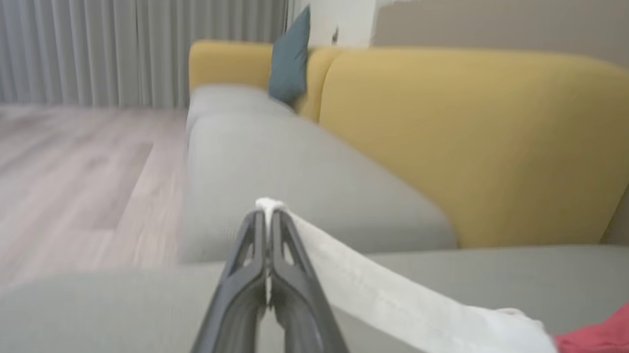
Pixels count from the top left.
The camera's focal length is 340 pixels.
[request] Is the point at 535,99 nearer the camera than the point at 269,32 is? Answer in JSON.
[reply] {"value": true}
[request] Which object lies further away from the lens, the point at 536,125 or the point at 20,298? Answer in JSON.
[reply] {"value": "point at 536,125"}
[request] Could you work out the distance between the point at 507,192 and the point at 89,106? (in cm) Answer in JSON.
[reply] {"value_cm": 365.3}
[request] Quick one: the point at 89,106 nearer the lens than the point at 538,105? Answer in JSON.
[reply] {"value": false}
[request] From this vantage point, how far off is the point at 507,192? (in cm) Answer in JSON.
[reply] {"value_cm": 71.5}
[request] how far is the point at 20,298 from the point at 536,125 in real life
(in cm) Answer in JSON.
[reply] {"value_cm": 84.5}
[request] Tell me how far it is between the point at 535,99 and the point at 538,105. (in cm) Answer in JSON.
[reply] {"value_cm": 1.3}
